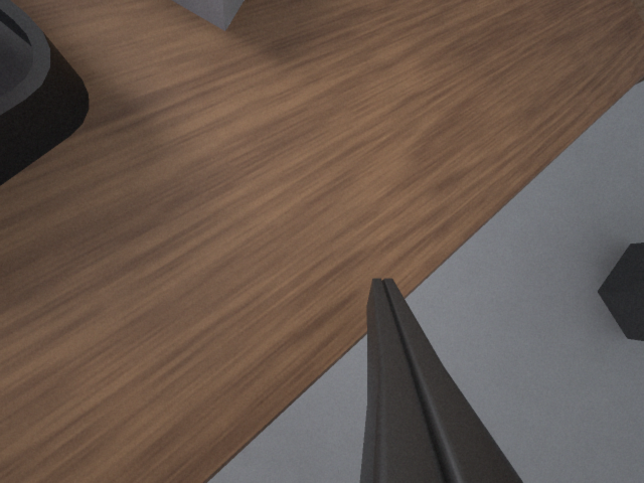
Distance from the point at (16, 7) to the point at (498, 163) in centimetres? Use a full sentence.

The real-world distance between the point at (498, 163) and the point at (16, 7) is approximately 20.2 centimeters.

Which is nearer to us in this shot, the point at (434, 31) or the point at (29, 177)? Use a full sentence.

Between the point at (434, 31) and the point at (29, 177), the lens is nearest to the point at (29, 177).

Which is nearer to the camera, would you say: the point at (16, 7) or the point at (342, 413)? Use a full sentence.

Comparing the point at (16, 7) and the point at (342, 413), the smaller distance from the camera belongs to the point at (16, 7).

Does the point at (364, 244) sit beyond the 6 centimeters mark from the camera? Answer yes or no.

Yes

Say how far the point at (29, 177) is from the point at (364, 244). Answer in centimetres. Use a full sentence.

The real-world distance between the point at (29, 177) and the point at (364, 244) is approximately 11.9 centimeters.

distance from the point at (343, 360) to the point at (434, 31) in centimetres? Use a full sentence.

The straight-line distance between the point at (343, 360) and the point at (434, 31) is 100.1 centimeters.

